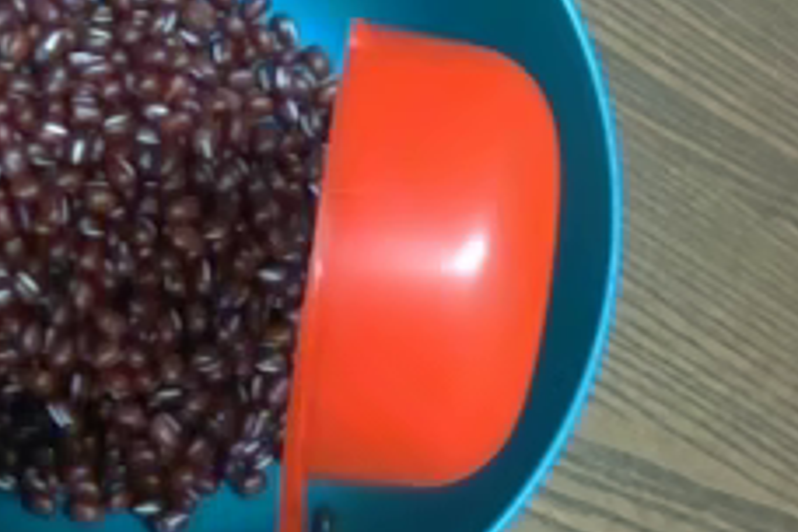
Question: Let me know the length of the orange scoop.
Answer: 2.2 inches

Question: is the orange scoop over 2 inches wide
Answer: no

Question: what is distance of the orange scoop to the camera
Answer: 5.3 inches

